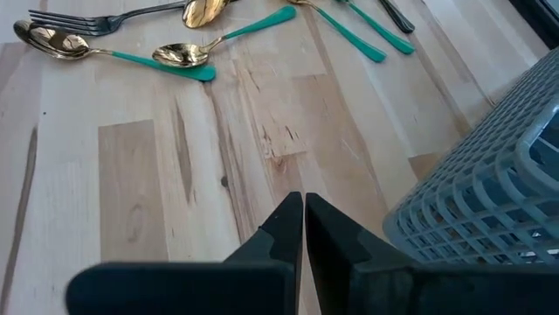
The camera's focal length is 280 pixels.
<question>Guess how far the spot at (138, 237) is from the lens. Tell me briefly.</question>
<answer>I'd say 20.6 centimeters.</answer>
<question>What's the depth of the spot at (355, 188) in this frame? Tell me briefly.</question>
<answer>Estimated at 24.8 centimeters.</answer>
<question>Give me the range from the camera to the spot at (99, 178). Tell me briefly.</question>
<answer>Roughly 21.9 centimeters.</answer>
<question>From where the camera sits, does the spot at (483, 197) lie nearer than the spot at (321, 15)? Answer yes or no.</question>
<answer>Yes</answer>
